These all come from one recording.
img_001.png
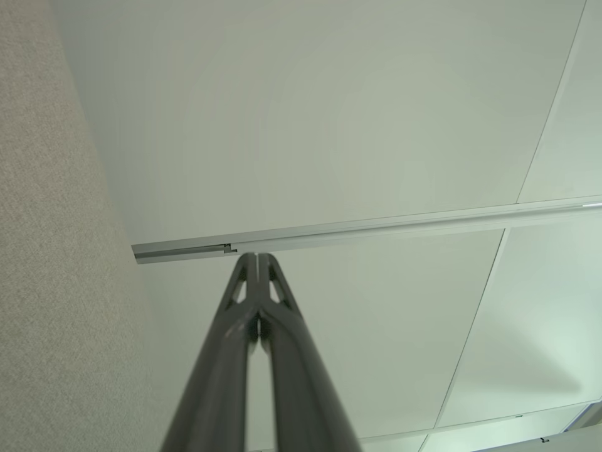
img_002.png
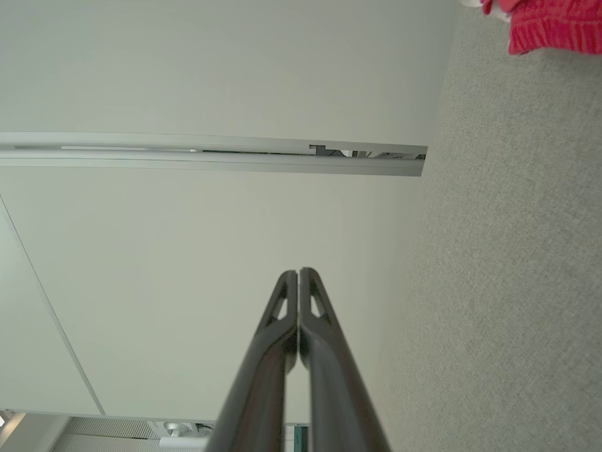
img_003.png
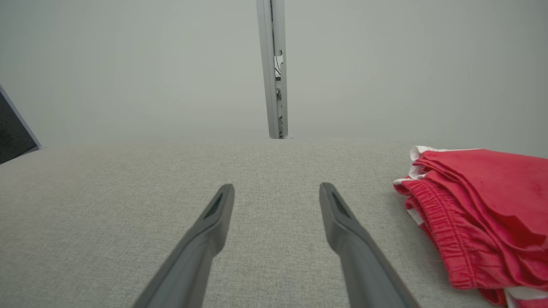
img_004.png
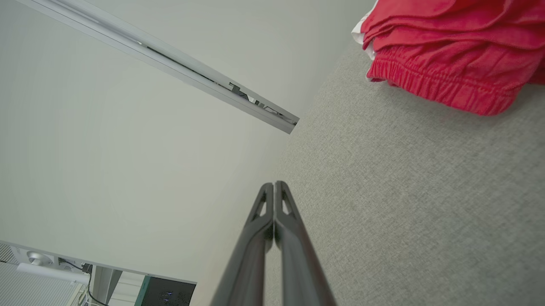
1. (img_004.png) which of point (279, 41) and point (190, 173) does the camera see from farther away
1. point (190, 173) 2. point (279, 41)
1
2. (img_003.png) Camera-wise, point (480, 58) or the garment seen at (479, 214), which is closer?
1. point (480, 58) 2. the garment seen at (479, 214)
2
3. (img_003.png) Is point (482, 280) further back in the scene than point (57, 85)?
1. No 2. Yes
1
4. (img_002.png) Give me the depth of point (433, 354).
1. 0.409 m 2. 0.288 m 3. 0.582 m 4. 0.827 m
2
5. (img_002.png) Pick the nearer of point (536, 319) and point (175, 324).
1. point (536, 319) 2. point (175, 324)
1
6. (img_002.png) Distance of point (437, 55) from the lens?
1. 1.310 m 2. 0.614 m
2
